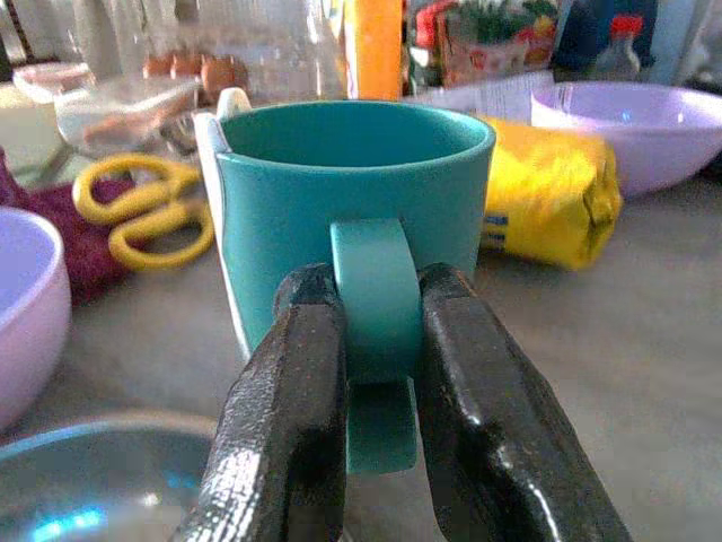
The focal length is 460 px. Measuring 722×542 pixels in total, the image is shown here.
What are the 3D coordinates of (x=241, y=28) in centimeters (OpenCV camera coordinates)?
(-17.8, -35.7, 69.6)

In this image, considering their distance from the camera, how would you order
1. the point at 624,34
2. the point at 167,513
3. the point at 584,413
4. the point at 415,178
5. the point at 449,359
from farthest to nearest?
the point at 624,34
the point at 584,413
the point at 167,513
the point at 415,178
the point at 449,359

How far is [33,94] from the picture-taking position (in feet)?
1.307

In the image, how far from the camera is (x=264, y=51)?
63.0cm

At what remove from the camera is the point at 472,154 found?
0.360 ft

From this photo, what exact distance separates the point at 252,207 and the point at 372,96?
13.90 inches

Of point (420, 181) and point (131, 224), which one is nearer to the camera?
point (420, 181)

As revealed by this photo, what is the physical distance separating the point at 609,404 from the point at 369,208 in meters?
0.150

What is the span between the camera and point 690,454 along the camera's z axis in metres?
0.165

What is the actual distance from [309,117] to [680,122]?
338 mm

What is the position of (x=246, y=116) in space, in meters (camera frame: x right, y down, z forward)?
(-0.037, -0.048, 0.151)

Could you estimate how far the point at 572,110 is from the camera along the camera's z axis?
0.398 meters

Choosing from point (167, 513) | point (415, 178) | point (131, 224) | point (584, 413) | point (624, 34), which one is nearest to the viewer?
point (415, 178)

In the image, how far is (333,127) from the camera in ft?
0.563

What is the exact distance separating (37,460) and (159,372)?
6.5 cm

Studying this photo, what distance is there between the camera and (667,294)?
0.801 ft

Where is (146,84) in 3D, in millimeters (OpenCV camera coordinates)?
(-259, -219, 558)

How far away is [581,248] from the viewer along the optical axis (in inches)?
9.12

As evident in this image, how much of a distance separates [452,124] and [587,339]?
0.127 metres

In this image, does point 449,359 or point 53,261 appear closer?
point 449,359

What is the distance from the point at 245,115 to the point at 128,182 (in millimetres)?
221

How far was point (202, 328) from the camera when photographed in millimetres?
232

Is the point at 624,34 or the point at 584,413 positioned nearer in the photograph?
the point at 584,413
